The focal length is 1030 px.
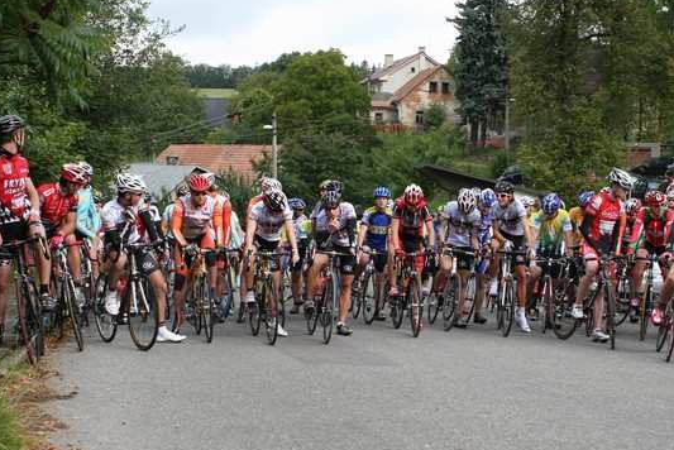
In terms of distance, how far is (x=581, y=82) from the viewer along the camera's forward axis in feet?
159

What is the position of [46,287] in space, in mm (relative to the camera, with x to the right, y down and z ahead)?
(-2652, 571, 9481)

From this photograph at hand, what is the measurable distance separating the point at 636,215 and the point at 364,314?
4.13m

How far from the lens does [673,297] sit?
37.3 ft

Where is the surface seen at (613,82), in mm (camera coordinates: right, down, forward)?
(13141, -6751, 48826)

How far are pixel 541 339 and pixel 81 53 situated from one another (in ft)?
28.2

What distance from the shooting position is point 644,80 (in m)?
49.4

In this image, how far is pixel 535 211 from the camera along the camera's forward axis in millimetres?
18062

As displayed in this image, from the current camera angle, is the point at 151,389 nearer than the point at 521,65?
Yes

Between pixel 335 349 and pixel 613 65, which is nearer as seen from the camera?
pixel 335 349

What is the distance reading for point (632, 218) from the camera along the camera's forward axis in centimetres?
1472

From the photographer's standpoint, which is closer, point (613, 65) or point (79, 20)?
point (79, 20)

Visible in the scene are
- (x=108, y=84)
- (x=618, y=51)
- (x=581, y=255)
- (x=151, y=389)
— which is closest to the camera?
(x=151, y=389)

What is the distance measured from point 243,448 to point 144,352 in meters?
4.32

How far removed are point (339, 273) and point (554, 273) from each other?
3070 millimetres

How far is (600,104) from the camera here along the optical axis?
48.3m

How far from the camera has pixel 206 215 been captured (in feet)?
40.0

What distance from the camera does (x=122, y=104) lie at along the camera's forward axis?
99.0 feet

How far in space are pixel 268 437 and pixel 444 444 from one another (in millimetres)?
1129

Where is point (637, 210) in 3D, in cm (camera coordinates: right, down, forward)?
(430, -21, 1468)

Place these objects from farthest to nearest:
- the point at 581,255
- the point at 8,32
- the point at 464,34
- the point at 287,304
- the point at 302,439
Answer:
the point at 464,34 → the point at 287,304 → the point at 581,255 → the point at 302,439 → the point at 8,32

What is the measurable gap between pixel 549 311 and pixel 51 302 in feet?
22.2

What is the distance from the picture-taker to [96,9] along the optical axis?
5836mm
